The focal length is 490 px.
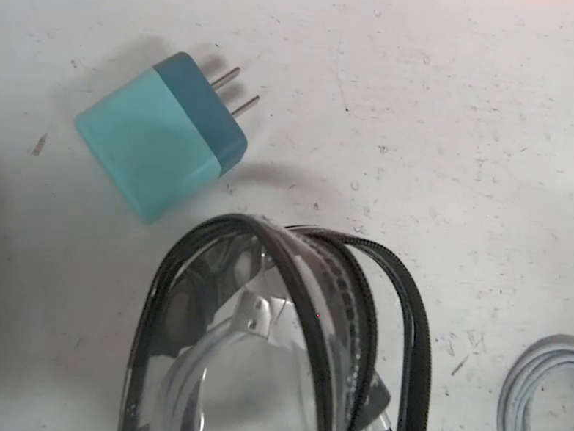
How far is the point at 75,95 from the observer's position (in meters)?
0.19

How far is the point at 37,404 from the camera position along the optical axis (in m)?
0.17

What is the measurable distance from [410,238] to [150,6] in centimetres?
14.3

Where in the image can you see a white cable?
(182,417)

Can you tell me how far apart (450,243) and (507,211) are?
0.118 ft

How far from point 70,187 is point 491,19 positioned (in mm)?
212

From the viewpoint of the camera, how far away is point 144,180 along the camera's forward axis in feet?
0.55

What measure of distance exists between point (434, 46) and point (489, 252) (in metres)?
0.10

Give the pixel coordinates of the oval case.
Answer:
(232, 349)

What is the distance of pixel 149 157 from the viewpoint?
169 mm

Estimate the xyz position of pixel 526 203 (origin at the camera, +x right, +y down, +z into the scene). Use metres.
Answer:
(0.119, -0.006, 0.235)

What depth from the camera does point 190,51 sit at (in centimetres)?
20.5

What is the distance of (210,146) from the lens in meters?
0.17

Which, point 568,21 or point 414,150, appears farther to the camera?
point 568,21

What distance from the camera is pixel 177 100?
173 millimetres

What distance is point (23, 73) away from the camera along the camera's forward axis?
18.9cm

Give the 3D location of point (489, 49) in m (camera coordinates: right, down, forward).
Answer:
(0.104, -0.079, 0.243)
